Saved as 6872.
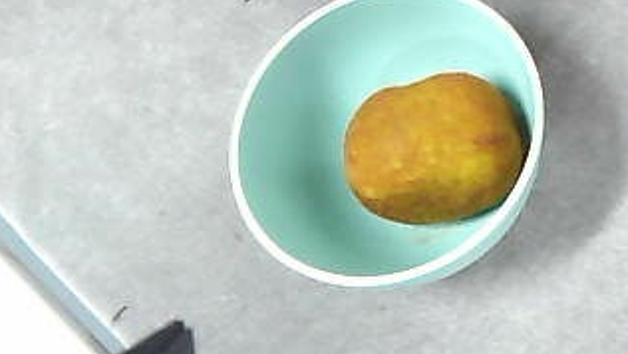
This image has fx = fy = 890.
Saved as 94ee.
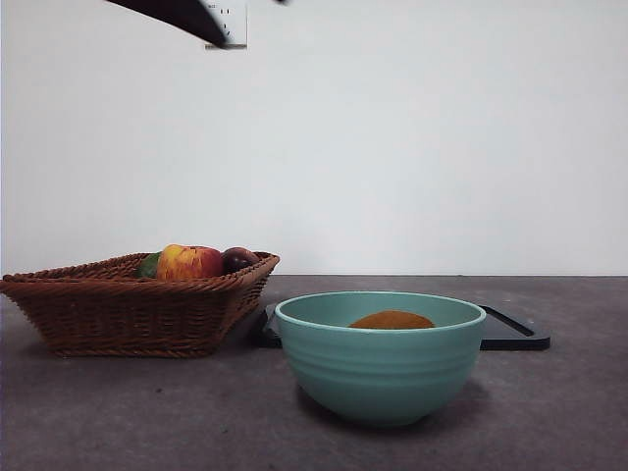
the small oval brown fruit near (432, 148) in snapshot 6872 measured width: 2.7 inches
